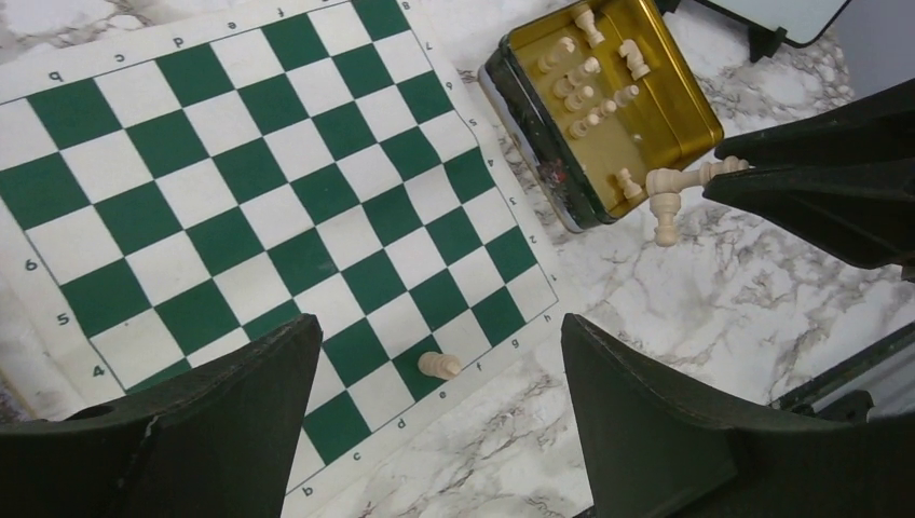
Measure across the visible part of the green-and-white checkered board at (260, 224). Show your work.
Actual size ≈ 33.2 cm
Endpoints: (147, 30), (391, 450)
Apparent size = sqrt((391 - 147)^2 + (450 - 30)^2) = 486 px
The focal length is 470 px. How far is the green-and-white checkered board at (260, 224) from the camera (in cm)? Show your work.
Distance = focal length * actual size / apparent size = 470 * 33.2 / 486 = 32.1 cm
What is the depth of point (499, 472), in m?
0.36
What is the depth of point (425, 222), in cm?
36.5
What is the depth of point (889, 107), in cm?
17.8
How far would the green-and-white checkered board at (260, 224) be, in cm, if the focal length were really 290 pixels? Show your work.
Distance = focal length * actual size / apparent size = 290 * 33.2 / 486 = 19.8 cm
